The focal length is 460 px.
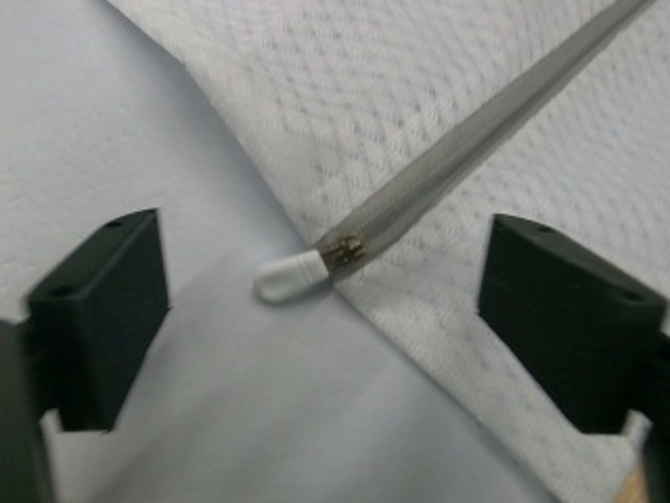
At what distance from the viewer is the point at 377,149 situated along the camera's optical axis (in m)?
0.140

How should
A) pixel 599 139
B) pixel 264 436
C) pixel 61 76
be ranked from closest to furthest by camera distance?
pixel 264 436 < pixel 61 76 < pixel 599 139

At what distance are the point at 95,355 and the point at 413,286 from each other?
84 mm

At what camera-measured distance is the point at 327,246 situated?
0.414 ft

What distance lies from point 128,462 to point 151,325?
0.125ft

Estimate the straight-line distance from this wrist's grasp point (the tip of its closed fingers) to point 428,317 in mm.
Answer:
32

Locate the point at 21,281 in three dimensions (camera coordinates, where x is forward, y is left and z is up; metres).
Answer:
(0.110, 0.081, -0.008)

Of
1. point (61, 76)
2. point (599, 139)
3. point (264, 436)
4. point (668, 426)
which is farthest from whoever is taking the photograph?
point (599, 139)

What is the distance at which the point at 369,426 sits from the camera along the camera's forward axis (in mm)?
113

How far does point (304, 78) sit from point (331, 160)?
3.1cm

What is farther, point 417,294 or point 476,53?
point 476,53

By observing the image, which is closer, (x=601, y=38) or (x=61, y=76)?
(x=61, y=76)

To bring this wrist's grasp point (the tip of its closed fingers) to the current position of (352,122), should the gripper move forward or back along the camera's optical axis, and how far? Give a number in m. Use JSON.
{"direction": "forward", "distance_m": 0.030}

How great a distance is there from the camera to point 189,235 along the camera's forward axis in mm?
122

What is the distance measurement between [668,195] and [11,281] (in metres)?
0.195

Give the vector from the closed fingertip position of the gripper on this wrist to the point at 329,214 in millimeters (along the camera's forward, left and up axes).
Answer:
(18, 1, 12)

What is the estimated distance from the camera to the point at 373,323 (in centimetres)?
12.2

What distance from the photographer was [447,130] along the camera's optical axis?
14.5 cm

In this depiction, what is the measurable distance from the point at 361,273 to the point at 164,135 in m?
0.071

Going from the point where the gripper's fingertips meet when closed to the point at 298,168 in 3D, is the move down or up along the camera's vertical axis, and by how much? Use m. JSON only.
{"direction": "up", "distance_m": 0.026}

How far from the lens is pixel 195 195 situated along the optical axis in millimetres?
127

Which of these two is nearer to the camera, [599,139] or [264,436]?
[264,436]

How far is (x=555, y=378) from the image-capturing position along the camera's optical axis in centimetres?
8.5

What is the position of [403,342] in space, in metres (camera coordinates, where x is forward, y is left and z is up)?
(0.121, -0.018, -0.024)

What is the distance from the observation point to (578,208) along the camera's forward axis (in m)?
0.145

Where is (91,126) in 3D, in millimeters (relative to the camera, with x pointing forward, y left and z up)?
(129, 73, 37)

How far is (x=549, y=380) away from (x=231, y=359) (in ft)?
0.231
